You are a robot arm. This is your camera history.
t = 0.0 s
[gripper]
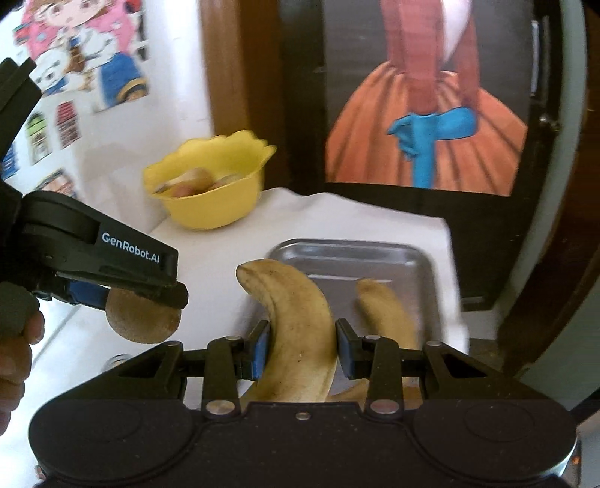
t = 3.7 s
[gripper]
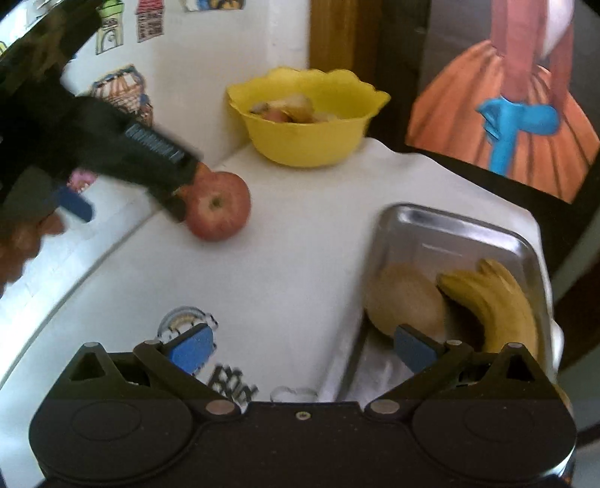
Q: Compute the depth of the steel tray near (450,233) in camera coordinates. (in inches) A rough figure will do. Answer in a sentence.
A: From the lens, the steel tray near (450,233) is about 12 in away.
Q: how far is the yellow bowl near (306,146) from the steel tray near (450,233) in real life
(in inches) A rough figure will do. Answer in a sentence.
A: The vector from the steel tray near (450,233) to the yellow bowl near (306,146) has a length of 8 in.
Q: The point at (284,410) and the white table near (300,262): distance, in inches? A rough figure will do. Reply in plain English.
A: Straight-line distance, the point at (284,410) to the white table near (300,262): 9 in.
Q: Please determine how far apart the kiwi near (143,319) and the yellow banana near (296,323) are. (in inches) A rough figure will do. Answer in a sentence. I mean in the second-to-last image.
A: The estimated distance from the yellow banana near (296,323) to the kiwi near (143,319) is 5 in.
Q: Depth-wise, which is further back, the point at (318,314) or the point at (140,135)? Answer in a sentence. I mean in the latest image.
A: Between the point at (318,314) and the point at (140,135), the greater distance from the camera belongs to the point at (318,314).
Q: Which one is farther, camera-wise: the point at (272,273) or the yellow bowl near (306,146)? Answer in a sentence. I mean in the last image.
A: Ranking the point at (272,273) and the yellow bowl near (306,146) by depth, the farther comes out as the yellow bowl near (306,146).
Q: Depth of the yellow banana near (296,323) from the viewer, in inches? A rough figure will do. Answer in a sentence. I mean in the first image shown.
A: From where the picture was taken, the yellow banana near (296,323) is about 5 in away.
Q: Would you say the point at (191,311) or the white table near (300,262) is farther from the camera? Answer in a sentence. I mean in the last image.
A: Looking at the point at (191,311) and the white table near (300,262), the one further back is the white table near (300,262).
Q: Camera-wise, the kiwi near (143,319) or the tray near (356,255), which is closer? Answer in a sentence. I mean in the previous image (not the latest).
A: Comparing the kiwi near (143,319) and the tray near (356,255), the smaller distance from the camera belongs to the kiwi.
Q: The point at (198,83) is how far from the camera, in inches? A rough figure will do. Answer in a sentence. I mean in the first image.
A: The photo places the point at (198,83) at a depth of 17 in.
